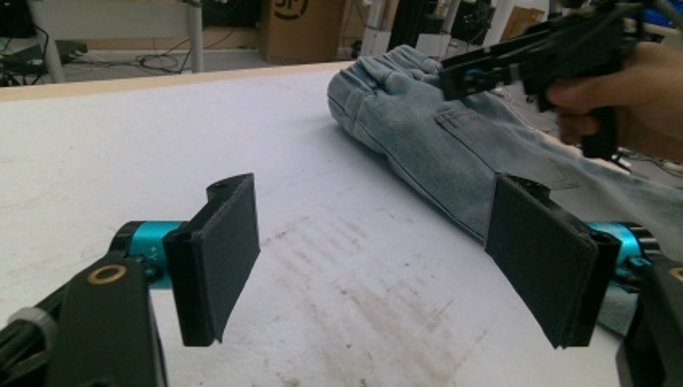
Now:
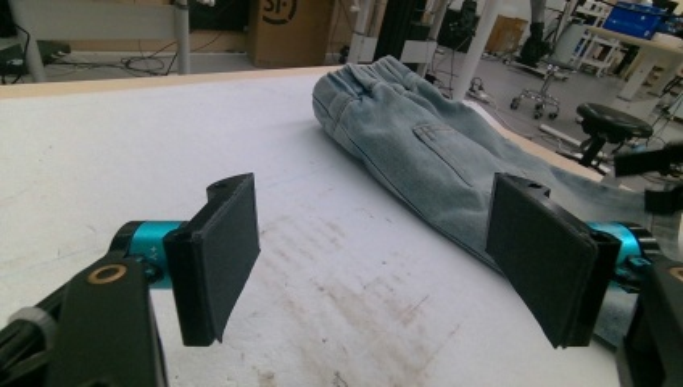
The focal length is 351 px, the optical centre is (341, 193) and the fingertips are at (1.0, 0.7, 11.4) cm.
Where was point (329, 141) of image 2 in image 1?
[348, 139]
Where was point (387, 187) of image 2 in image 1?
[410, 184]
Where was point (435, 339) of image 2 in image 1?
[462, 345]
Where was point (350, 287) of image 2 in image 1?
[373, 291]
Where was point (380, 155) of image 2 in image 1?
[401, 150]
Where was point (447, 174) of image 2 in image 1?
[472, 166]
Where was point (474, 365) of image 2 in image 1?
[503, 372]
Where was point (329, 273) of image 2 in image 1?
[351, 275]
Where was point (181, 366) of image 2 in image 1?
[205, 373]
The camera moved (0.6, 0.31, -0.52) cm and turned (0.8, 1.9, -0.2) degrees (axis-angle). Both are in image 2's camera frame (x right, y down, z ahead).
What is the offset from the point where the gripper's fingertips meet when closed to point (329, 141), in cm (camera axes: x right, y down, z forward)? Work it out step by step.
In image 1: (348, 139)
Lens distortion: small
Corrected for the turn = (348, 139) rotated by (-0.8, -1.9, 0.2) degrees = (337, 144)
Shift in x = 337 - 329 = 8 px, too small to triangulate
Depth by eye ~ 34.6 cm
Right of the camera = (x - centre x) * depth / focal length = (329 - 341) * 34.6 / 351 = -1.2 cm
Down from the camera = (y - centre y) * depth / focal length = (141 - 193) * 34.6 / 351 = -5.1 cm
Offset = (right, down, depth) - fingertips = (-1.2, -5.1, 34.6) - (1.0, 0.7, 11.4) = (-2.2, -5.8, 23.2) cm
Would closing now pinch that exact spot? no
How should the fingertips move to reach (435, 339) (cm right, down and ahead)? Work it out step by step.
In image 1: (462, 345)
Lens distortion: small
Corrected for the turn = (462, 345) rotated by (-0.8, -1.9, 0.2) degrees = (449, 350)
Shift in x = 449 - 435 = 14 px
Pixels from centre = 449 - 341 = 108 px
Depth = (focal length * move right - pixels from centre * move ahead) / shift = (351 * 0.6 - 108 * (-0.52)) / 14 = (210.6 - (-56.16)) / 14 = 266.76 / 14 = 19.1 cm
Right of the camera = (x - centre x) * depth / focal length = (435 - 341) * 19.1 / 351 = 5.1 cm
Down from the camera = (y - centre y) * depth / focal length = (339 - 193) * 19.1 / 351 = 7.9 cm
Offset = (right, down, depth) - fingertips = (5.1, 7.9, 19.1) - (1.0, 0.7, 11.4) = (4.1, 7.2, 7.7) cm
Would closing now pinch that exact spot? no
